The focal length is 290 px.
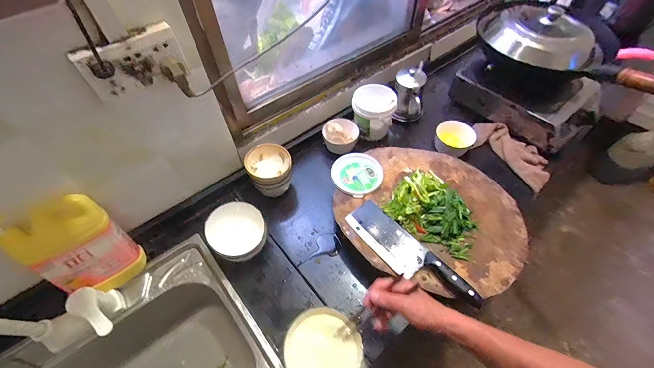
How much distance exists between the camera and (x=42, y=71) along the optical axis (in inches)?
16.52

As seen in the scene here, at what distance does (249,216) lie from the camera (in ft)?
2.16

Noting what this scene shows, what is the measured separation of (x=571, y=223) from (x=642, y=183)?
0.43m

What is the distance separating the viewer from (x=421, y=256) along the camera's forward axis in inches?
22.81

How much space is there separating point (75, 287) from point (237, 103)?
0.49 meters

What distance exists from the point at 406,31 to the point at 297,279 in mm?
818

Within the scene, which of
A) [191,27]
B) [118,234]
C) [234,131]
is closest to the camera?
[191,27]

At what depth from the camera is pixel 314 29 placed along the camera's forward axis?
100.9 centimetres

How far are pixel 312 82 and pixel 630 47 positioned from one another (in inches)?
37.80

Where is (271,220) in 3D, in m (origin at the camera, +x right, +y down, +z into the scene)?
(-0.145, 0.094, 0.743)

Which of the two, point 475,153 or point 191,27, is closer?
point 191,27

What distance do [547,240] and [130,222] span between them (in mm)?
1802

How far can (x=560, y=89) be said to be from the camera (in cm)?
85.5

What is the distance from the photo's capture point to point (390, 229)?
62.2 cm

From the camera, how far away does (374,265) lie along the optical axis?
0.59 meters

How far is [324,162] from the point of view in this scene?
2.759 ft

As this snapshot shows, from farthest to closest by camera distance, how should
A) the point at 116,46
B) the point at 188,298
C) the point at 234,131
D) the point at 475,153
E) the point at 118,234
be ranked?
the point at 475,153
the point at 188,298
the point at 234,131
the point at 118,234
the point at 116,46

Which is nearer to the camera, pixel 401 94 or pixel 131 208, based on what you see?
pixel 131 208

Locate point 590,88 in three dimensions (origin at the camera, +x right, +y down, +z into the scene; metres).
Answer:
(0.747, -0.271, 0.814)

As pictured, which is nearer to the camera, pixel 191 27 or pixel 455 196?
pixel 191 27

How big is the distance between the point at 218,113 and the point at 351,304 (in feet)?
1.67

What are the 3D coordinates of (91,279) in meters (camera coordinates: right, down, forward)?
(-0.460, 0.188, 0.561)

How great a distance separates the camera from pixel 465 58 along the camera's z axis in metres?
0.99
